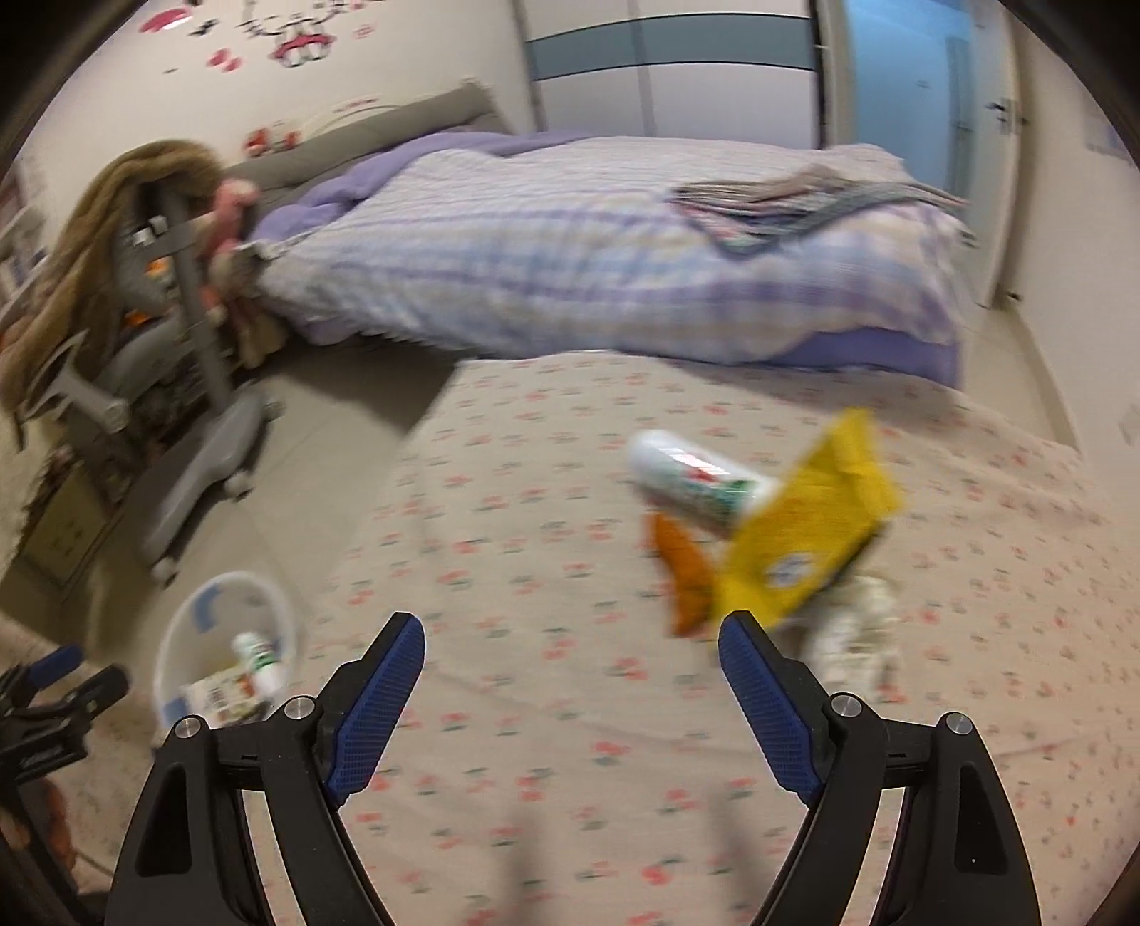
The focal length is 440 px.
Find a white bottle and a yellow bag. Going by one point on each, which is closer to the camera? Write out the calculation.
White bottle: at (678, 471), depth ≈ 25.9 cm
Yellow bag: at (837, 499), depth ≈ 16.0 cm
Compare the depths: 16.0 < 25.9
Closer to the camera: yellow bag
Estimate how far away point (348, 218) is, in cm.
85.4
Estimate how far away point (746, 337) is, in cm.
32.2
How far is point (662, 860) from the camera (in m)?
0.151
